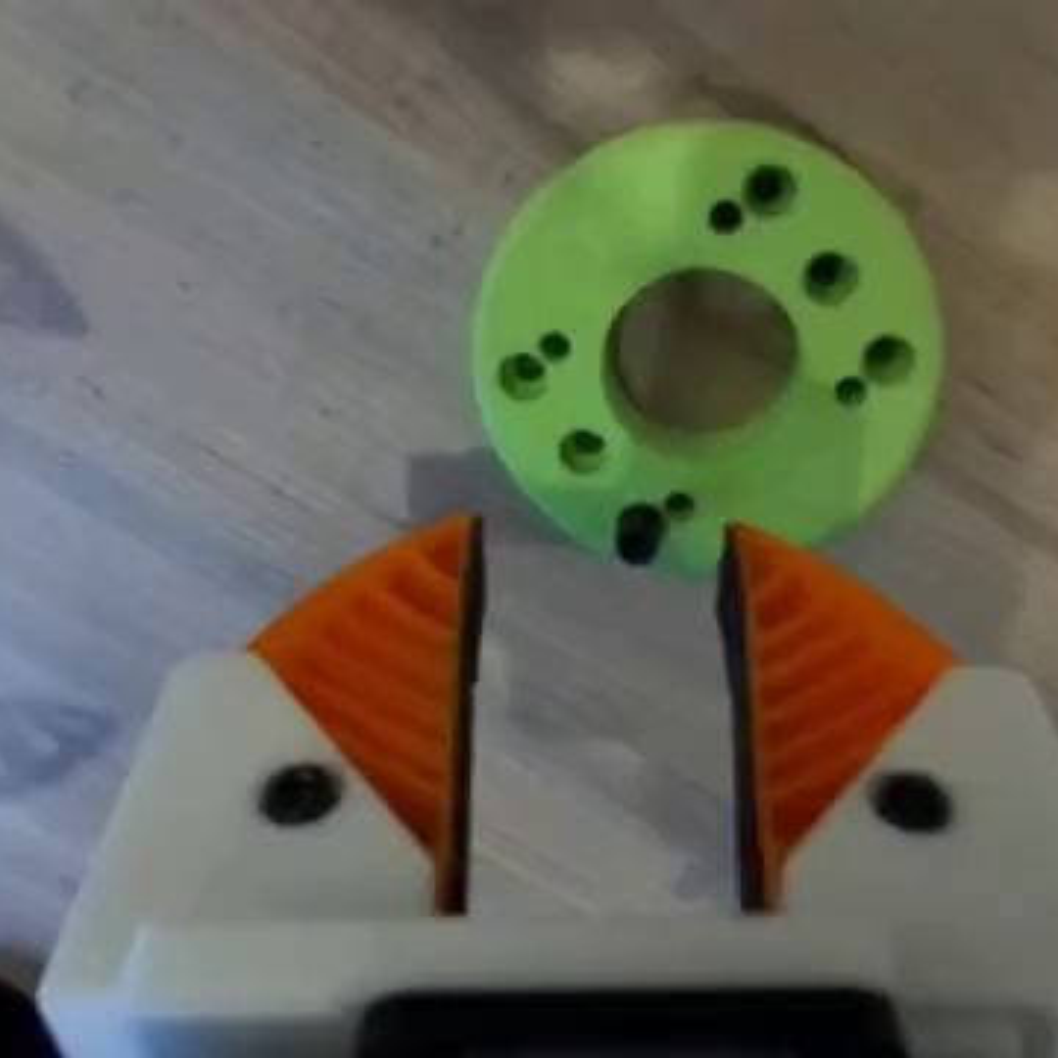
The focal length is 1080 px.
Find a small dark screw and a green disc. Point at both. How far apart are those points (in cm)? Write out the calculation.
Small dark screw: at (912, 803), depth ≈ 15.1 cm
Green disc: at (715, 195), depth ≈ 19.0 cm
Difference across the image ≈ 10.0 cm
Depth difference = 19.0 - 15.1 = 3.9 cm
Total distance = √(difference across the image² + depth difference²) = √(10.0² + 3.9²) = 10.7 cm
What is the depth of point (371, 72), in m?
0.206
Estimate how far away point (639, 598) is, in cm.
24.5
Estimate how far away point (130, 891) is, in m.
0.121
